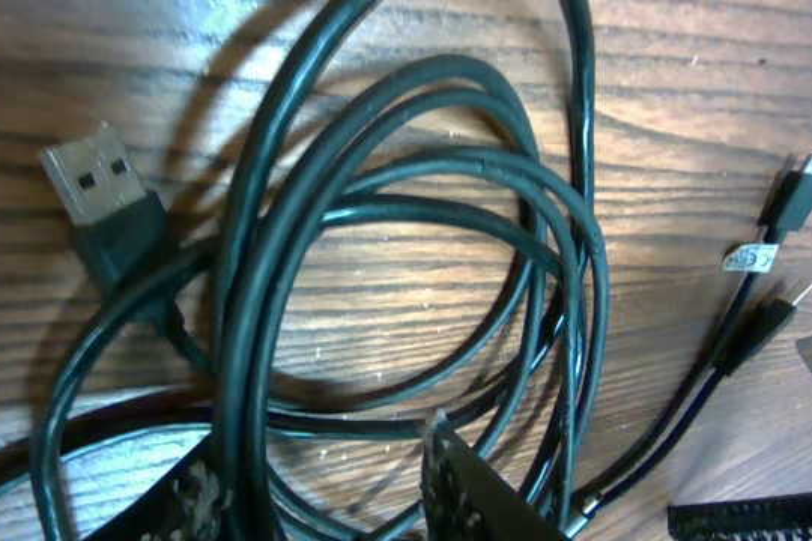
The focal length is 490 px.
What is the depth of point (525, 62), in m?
0.112
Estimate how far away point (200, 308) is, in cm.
9.9
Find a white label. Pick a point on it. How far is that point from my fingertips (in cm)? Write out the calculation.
Where the fingertips would meet: pixel (337, 444), depth ≈ 9.5 cm
White label: pixel (751, 259), depth ≈ 17.9 cm
Ahead = object depth - fingertip depth = 17.9 - 9.5 = 8.4 cm
Right of the fingertips ≈ 15.2 cm
Down from the fingertips ≈ -3.8 cm
Total distance = √(ahead² + right² + down²) = √(8.4² + 15.2² + (-3.8)²) = 17.8 cm
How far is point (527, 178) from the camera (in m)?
0.115
